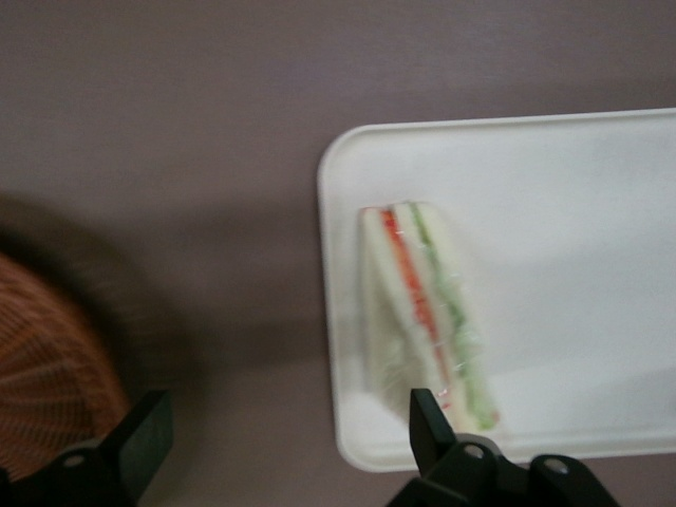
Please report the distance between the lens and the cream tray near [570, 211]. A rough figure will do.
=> Its depth is about 11 in.
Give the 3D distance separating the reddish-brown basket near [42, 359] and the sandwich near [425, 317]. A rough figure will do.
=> Somewhere around 11 in.
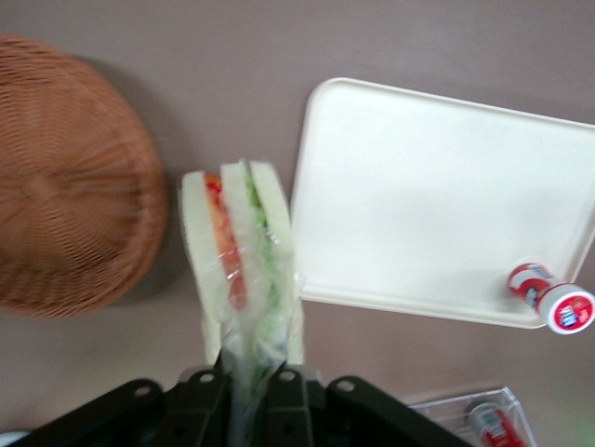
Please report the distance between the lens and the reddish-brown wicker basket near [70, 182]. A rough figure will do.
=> Its depth is about 16 in.
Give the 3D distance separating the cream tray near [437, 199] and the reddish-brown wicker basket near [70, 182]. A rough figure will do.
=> Somewhere around 17 in.
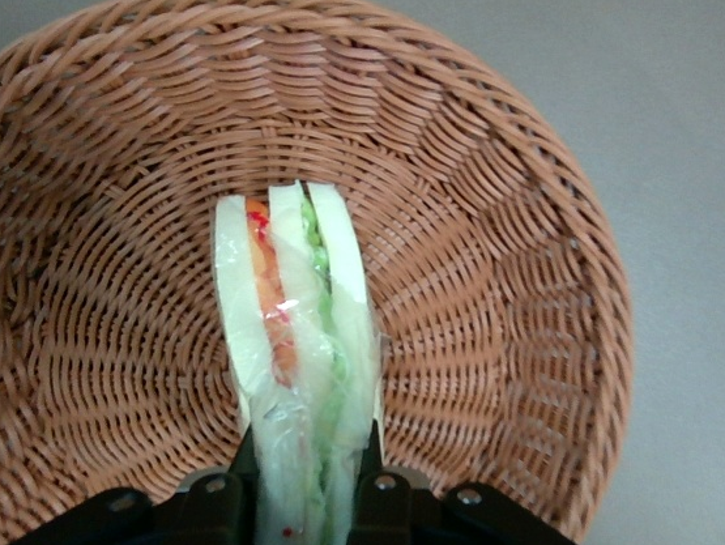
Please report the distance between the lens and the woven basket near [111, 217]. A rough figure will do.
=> Its depth is about 9 in.
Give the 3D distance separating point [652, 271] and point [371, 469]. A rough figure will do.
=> Somewhere around 8 in.
